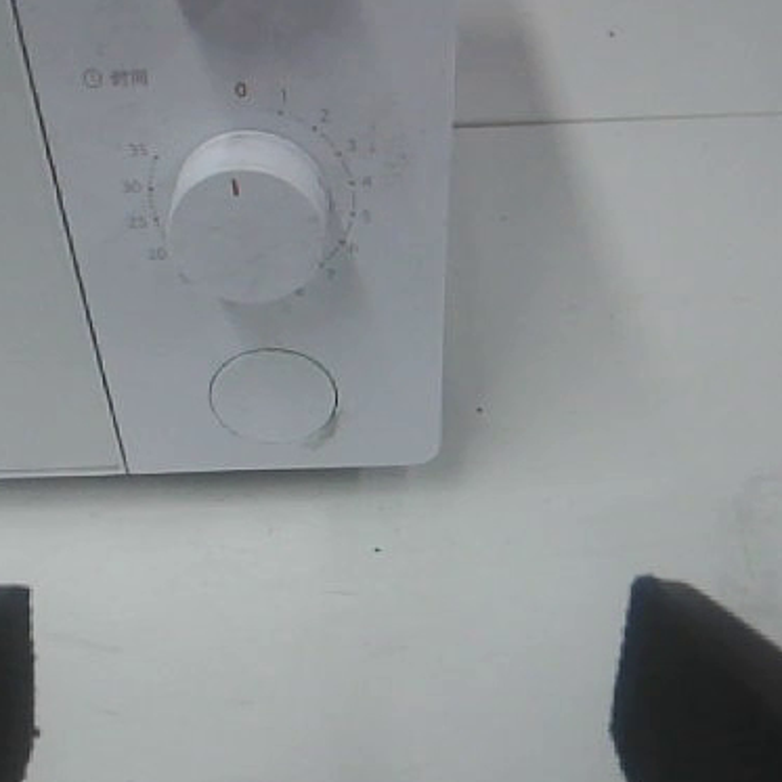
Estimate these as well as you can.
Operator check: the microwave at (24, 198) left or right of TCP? Easy: left.
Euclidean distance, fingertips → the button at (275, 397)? It's 0.172 m.
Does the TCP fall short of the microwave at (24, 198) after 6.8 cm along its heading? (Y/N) Y
